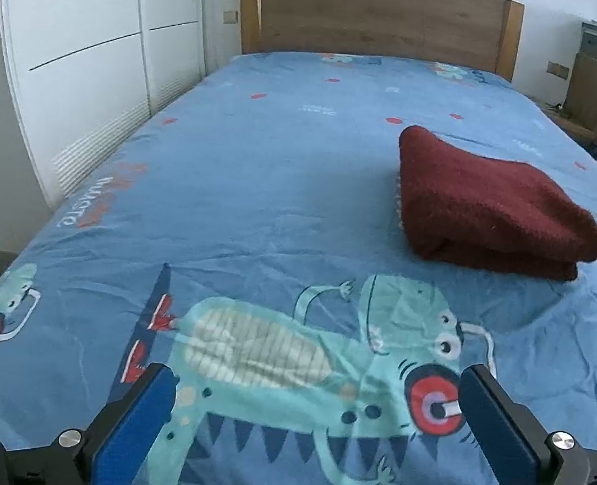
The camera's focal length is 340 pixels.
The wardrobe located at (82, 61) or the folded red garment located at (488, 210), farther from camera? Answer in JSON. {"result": "wardrobe"}
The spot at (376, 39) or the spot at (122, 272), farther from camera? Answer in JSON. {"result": "spot at (376, 39)"}
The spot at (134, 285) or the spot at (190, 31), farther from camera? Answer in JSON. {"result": "spot at (190, 31)"}
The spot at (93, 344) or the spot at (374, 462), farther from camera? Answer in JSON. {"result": "spot at (93, 344)"}
